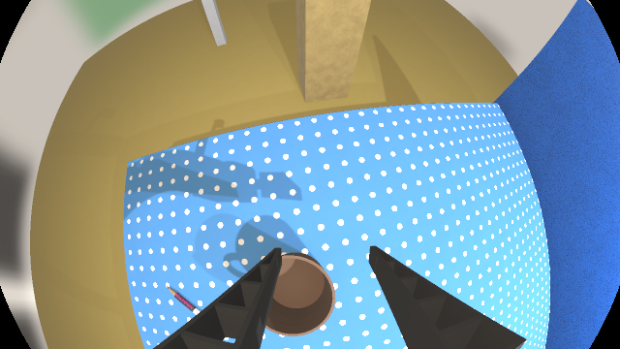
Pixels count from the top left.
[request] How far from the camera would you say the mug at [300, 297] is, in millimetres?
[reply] Maybe 261 mm.
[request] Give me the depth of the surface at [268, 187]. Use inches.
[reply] It's about 12.6 in away.
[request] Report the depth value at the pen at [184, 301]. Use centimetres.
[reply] About 24.1 cm from the camera.
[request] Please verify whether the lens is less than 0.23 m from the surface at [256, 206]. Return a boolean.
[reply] False
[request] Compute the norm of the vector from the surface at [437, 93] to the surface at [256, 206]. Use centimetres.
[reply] Best guess: 202.7 cm.
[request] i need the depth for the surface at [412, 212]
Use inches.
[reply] Roughly 12.2 in.
